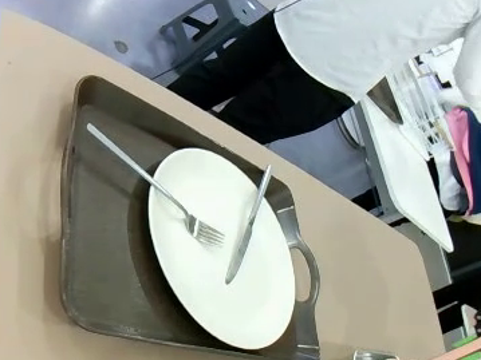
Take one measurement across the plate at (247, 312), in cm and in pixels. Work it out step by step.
Actual size ~ 25.2 cm
Edge pixels: (173, 153), (269, 344)
Apparent size = sqrt((269 - 173)**2 + (344 - 153)**2) = 214 px
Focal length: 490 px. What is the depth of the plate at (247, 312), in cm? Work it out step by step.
Depth = focal length * actual size / apparent size = 490 * 25.2 / 214 = 57.7 cm
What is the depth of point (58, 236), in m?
0.43
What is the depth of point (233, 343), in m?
0.52
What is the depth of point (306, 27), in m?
1.10
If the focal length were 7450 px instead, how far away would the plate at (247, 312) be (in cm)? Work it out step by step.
Depth = focal length * actual size / apparent size = 7450 * 25.2 / 214 = 877.3 cm
